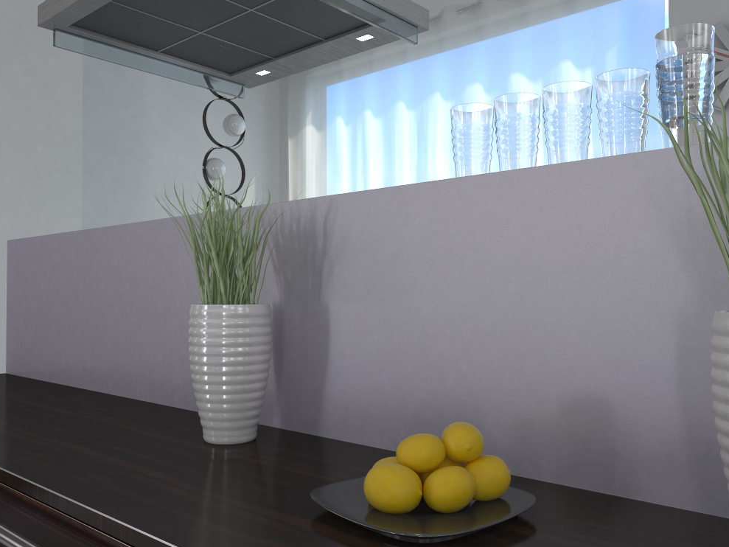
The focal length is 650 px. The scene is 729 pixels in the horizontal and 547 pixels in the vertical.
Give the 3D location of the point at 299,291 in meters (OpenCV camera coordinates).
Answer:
(-0.12, 0.03, 1.26)

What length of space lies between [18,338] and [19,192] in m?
1.55

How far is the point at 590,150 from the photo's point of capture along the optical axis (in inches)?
153

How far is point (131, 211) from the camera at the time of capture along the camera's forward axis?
4.78 meters

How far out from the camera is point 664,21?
12.0ft

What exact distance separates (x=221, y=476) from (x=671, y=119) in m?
0.78

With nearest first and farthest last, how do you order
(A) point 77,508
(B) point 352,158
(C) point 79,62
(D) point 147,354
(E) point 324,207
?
1. (A) point 77,508
2. (E) point 324,207
3. (D) point 147,354
4. (C) point 79,62
5. (B) point 352,158

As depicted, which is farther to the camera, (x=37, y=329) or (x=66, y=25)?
(x=66, y=25)

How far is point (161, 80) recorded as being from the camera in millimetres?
4989

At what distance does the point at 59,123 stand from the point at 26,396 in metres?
2.30

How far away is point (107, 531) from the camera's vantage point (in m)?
0.78

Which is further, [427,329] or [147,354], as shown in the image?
[147,354]

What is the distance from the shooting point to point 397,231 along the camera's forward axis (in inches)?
43.3

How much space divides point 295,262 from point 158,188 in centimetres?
400

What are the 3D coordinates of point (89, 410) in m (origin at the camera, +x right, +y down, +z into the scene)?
(-0.62, 0.31, 1.48)

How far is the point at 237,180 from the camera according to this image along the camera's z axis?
18.1 ft

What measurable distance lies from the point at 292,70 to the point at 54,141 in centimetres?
161

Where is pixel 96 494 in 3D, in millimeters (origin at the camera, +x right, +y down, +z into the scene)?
(-354, 292, 865)

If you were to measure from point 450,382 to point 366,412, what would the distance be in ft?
0.61

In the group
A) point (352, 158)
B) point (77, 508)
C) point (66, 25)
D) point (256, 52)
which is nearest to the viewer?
point (77, 508)

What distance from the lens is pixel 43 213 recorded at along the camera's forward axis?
11.4ft

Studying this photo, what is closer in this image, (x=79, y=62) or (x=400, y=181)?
(x=79, y=62)

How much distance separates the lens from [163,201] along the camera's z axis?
4.98 m
